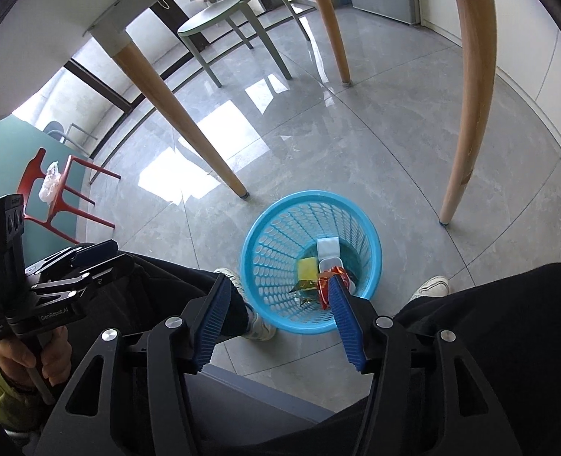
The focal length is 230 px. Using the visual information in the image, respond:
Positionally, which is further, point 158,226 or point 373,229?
point 158,226

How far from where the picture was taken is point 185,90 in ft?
4.212

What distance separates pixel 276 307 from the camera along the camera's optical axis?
44.5cm

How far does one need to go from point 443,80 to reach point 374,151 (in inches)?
21.11

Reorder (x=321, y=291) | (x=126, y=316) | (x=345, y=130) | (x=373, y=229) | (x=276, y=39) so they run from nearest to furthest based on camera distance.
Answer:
(x=126, y=316) < (x=373, y=229) < (x=321, y=291) < (x=345, y=130) < (x=276, y=39)

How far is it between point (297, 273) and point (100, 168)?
1443 millimetres

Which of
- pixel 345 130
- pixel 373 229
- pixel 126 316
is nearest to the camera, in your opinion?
pixel 126 316

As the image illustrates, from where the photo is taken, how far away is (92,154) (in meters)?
1.699

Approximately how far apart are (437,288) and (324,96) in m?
0.802

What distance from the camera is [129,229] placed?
1.058m

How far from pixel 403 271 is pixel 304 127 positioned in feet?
1.982

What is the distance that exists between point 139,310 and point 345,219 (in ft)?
1.389

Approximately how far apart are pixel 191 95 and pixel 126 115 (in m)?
0.969

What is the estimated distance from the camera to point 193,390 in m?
0.204

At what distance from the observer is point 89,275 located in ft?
0.419

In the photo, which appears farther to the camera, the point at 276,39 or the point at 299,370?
the point at 276,39

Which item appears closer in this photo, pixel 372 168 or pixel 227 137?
pixel 372 168

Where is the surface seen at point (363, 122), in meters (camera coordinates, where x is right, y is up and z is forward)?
(0.296, 0.373, 0.715)

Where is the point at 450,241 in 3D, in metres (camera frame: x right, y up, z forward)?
(0.478, -0.039, 0.516)

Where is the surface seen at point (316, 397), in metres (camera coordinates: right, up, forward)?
(0.105, -0.495, 0.530)

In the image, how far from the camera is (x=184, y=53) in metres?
1.449

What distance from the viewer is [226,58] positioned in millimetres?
1230

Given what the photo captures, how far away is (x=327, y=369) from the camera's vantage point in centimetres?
54.7
